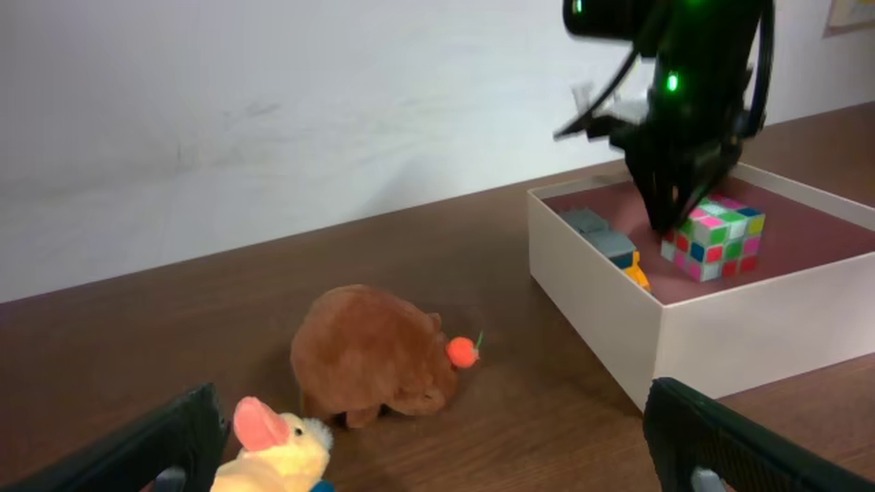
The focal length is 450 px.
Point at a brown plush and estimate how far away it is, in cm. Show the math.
Position in the image: (369, 343)
Edges: (294, 367), (446, 339)
Span in pixels = sqrt((446 - 294)^2 + (367 - 339)^2) = 155 px
Physical span ≈ 10.3 cm
Depth = focal length * physical span / span in pixels = 450 * 10.3 / 155 = 29.9 cm
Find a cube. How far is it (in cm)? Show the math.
Position in the image: (712, 246)
Edges: (697, 280), (732, 200)
Span in pixels = sqrt((732 - 697)^2 + (280 - 200)^2) = 87 px
Physical span ≈ 8.0 cm
Depth = focal length * physical span / span in pixels = 450 * 8.0 / 87 = 41.4 cm
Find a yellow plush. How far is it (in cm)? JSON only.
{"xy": [280, 462], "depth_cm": 24.1}
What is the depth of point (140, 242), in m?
0.557
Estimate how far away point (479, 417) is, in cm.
30.6
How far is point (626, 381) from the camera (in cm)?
30.0
